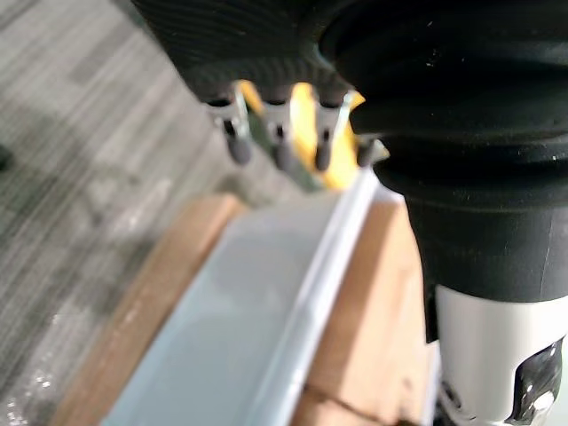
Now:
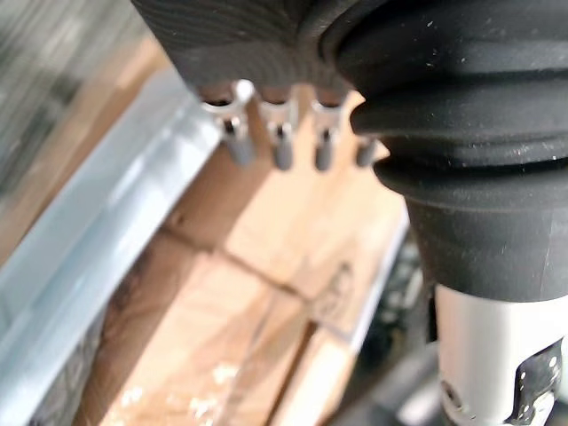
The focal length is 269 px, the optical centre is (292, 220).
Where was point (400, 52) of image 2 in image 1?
on the gripper
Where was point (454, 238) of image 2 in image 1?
on the gripper
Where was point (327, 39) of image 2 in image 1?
on the gripper
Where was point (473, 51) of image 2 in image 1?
on the gripper
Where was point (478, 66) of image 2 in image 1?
on the gripper
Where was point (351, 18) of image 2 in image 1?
on the gripper
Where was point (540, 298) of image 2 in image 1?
on the gripper
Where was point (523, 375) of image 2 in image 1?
on the gripper
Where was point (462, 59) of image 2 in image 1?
on the gripper
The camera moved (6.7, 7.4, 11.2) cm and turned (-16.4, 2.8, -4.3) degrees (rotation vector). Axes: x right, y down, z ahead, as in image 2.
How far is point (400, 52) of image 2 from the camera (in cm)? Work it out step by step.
Match in image 1: it moves with the camera, so can't triangulate
Depth by eye ≈ 5.3 cm
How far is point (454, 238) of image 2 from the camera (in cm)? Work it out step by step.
Match in image 1: it moves with the camera, so can't triangulate
Depth by eye ≈ 6.6 cm
